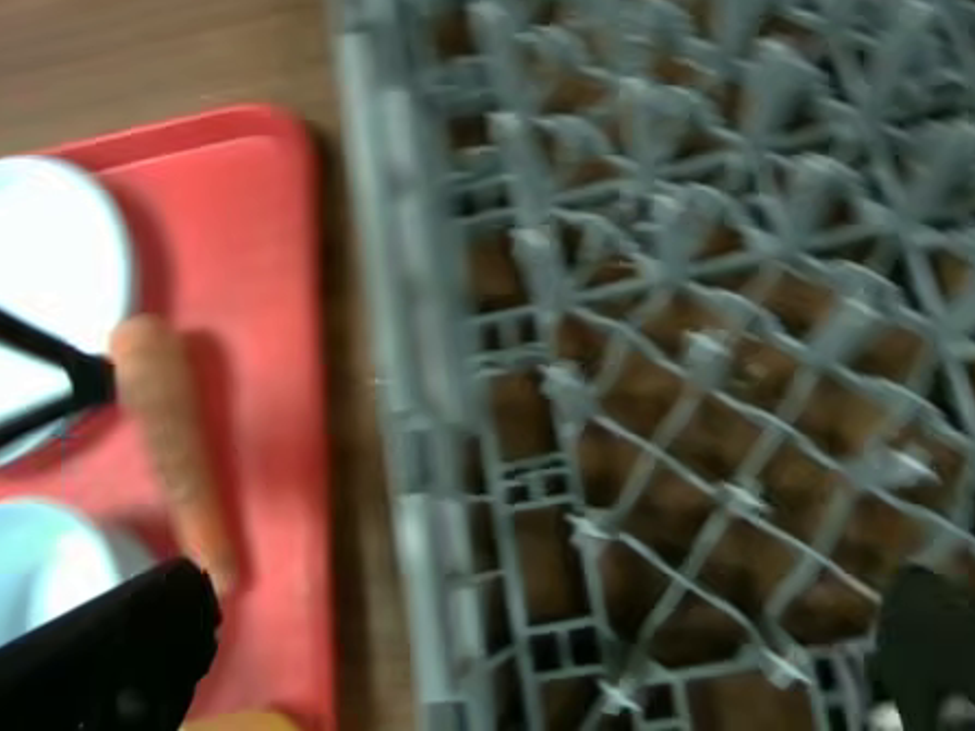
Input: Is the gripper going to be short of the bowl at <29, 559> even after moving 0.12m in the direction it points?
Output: yes
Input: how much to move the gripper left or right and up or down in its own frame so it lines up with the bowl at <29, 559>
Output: left by 0.264m / down by 0.181m
